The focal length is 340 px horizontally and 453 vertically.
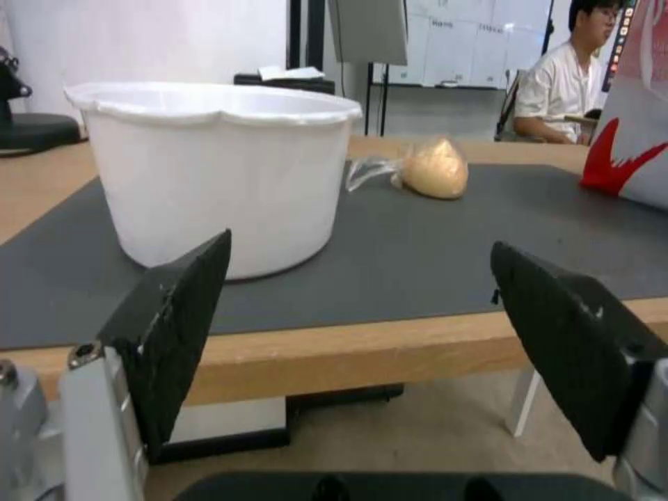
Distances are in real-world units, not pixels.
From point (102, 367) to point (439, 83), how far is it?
10.347 feet

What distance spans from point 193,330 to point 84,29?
2.663 ft

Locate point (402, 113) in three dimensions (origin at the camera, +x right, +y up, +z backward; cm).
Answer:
(63.7, 93.4, -307.4)

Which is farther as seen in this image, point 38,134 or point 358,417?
point 358,417

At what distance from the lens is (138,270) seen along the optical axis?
26.0 cm

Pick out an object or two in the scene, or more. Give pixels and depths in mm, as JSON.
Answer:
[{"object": "wrapped bun", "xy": [435, 168], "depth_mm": 429}]

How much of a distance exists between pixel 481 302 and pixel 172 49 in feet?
2.398

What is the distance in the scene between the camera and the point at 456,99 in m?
3.132

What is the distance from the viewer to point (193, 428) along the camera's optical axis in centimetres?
102.6

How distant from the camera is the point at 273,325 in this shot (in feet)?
0.728

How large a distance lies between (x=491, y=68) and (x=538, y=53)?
1.576ft

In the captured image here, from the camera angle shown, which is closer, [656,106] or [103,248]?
[103,248]

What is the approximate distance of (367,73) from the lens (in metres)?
2.795

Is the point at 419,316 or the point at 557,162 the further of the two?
the point at 557,162

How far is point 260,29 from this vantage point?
0.736 m

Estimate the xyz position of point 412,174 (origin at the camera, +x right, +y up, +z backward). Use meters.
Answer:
(0.104, 0.074, -0.440)

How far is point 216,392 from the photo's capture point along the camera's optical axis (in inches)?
8.14

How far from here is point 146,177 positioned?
0.216 m
